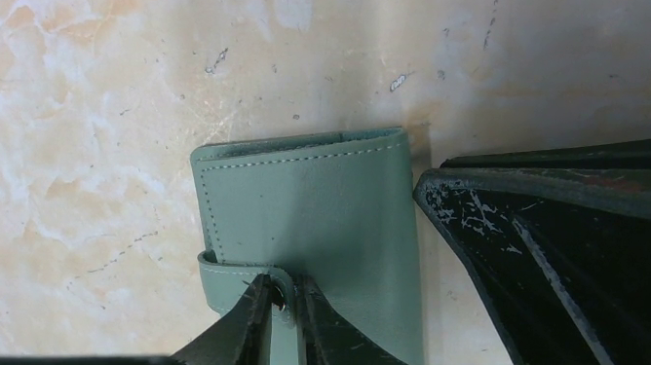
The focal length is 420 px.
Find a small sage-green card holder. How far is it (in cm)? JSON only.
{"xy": [306, 205], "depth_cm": 14.0}
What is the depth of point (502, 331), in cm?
10.9
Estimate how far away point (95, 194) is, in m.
0.18
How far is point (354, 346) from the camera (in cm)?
8.4
